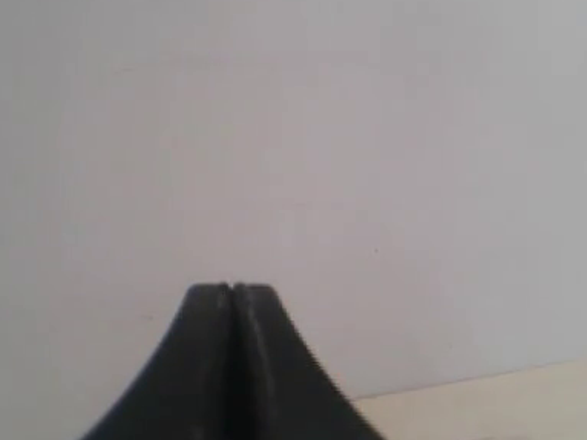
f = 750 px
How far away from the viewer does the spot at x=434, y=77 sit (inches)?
27.9 inches
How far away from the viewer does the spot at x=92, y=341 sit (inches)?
27.2 inches
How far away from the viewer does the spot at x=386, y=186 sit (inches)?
29.0 inches
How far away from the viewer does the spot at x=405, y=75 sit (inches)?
27.5 inches
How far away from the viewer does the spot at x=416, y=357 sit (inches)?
32.4 inches
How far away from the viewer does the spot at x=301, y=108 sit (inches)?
26.5 inches
